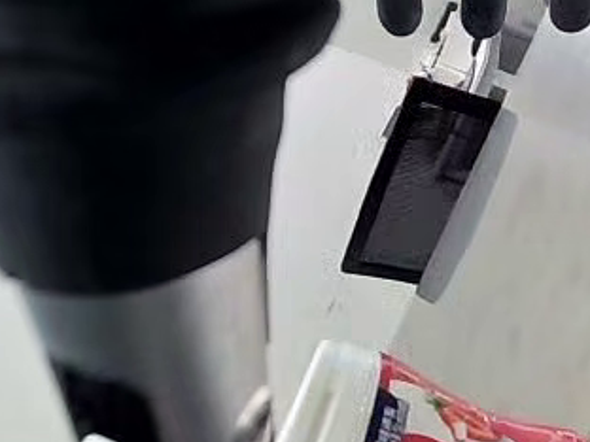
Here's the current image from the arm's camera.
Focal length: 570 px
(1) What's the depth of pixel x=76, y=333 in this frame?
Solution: approx. 73 millimeters
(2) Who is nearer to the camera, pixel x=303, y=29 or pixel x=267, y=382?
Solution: pixel x=303, y=29
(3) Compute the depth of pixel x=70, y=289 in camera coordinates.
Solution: approx. 69 millimeters
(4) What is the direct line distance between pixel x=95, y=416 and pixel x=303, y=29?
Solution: approx. 55 millimeters
